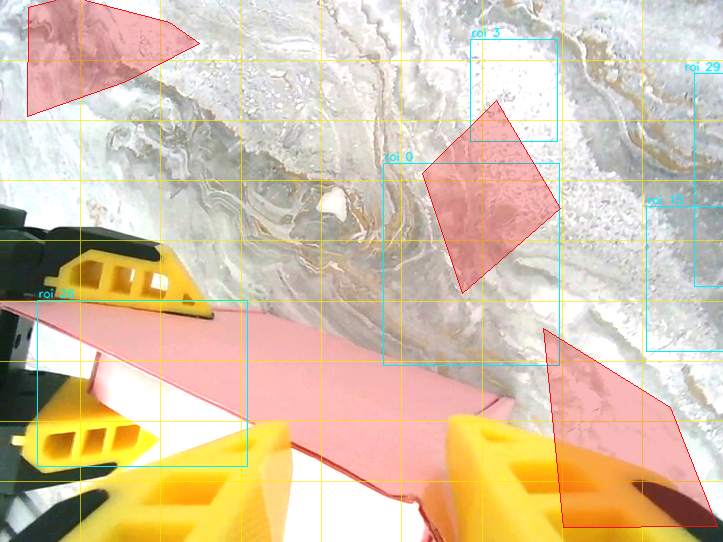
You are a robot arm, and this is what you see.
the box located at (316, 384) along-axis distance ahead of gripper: 2 inches
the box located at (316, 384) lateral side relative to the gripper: left
